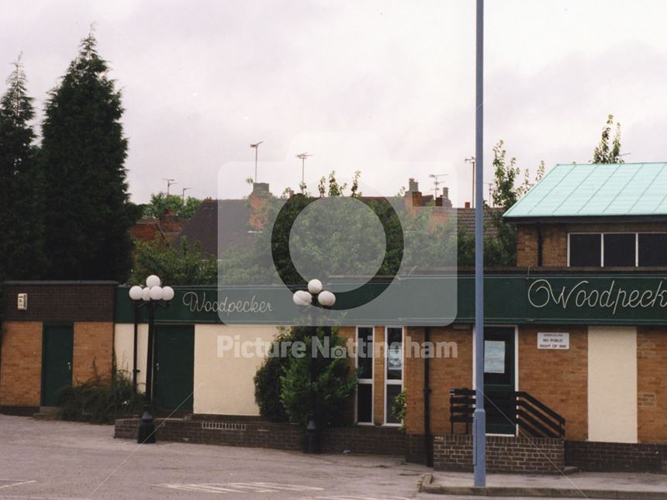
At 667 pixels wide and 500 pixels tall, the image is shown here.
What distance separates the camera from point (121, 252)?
131 ft

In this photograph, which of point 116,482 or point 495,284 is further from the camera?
point 495,284

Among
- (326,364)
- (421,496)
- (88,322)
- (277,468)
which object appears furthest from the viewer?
(88,322)

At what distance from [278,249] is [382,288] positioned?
59.3 feet

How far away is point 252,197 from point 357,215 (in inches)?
347

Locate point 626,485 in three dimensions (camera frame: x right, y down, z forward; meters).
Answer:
(5.52, 4.44, 17.56)

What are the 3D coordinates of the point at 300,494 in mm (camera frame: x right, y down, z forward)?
(-568, 4226, 16089)

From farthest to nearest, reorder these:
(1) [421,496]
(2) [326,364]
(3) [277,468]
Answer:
(2) [326,364], (3) [277,468], (1) [421,496]

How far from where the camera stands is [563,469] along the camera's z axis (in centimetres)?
1930

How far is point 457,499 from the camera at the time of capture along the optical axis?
644 inches

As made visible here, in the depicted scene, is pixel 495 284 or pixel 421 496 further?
pixel 495 284

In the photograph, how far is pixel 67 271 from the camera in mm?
38360

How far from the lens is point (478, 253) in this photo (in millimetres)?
17473

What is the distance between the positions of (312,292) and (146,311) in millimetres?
7792

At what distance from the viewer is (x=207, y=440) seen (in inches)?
948

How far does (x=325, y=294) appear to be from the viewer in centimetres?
2238

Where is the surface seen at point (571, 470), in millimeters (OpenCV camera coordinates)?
(4967, 4602, 19473)

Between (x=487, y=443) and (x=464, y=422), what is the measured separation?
130 centimetres

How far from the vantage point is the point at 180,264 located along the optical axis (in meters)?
36.1

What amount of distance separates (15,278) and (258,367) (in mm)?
9811

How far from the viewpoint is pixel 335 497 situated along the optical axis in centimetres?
1592

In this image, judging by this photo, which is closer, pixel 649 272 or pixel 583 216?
pixel 649 272

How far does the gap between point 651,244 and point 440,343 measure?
8843mm
